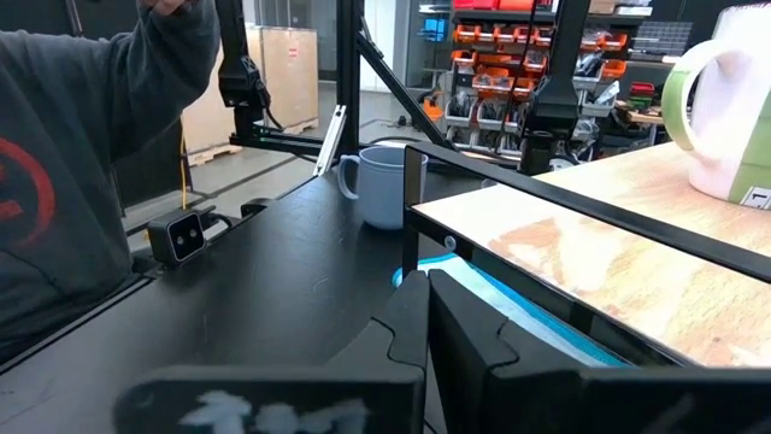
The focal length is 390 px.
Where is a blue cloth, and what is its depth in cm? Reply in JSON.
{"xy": [499, 295], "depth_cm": 36.5}
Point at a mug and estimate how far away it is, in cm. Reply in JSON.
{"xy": [378, 197], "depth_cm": 47.4}
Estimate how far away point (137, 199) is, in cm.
238.1
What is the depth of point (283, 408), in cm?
3.4
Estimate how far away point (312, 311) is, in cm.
35.1
